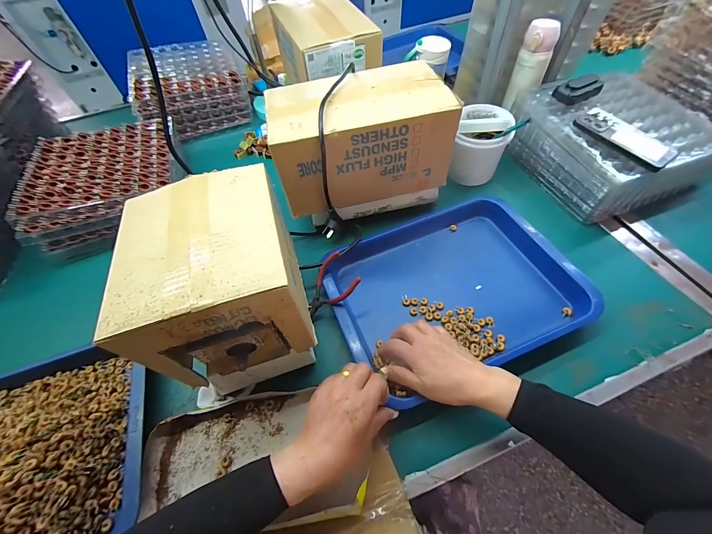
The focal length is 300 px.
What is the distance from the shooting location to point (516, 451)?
3.241ft

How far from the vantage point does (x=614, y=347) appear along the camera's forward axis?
1.482ft

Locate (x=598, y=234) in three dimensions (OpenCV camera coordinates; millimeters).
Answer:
(460, -62, 577)

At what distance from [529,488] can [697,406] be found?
0.644 m

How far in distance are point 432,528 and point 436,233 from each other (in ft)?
1.525

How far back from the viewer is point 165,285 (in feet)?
0.982

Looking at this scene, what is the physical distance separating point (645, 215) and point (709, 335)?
24.7cm

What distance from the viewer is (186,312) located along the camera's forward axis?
28.1 centimetres

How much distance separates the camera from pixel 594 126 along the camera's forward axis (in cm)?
55.0

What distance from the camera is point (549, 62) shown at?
63.9 cm

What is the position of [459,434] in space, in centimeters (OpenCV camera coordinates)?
(14.0, 22.6, 40.9)

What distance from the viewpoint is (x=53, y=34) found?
1.743m

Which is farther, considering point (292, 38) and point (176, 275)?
point (292, 38)

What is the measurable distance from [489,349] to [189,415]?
1.461ft

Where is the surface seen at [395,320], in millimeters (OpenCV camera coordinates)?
(68, 94, 534)

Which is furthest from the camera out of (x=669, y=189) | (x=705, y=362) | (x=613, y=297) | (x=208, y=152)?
(x=705, y=362)

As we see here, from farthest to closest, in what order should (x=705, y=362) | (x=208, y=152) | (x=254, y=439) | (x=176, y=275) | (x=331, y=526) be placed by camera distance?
1. (x=705, y=362)
2. (x=208, y=152)
3. (x=254, y=439)
4. (x=331, y=526)
5. (x=176, y=275)

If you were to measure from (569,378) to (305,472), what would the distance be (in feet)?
1.245

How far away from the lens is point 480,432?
407mm

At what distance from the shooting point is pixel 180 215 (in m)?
0.350

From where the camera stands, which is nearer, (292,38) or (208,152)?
(292,38)

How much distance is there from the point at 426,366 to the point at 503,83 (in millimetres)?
653

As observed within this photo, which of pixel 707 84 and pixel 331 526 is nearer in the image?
pixel 331 526
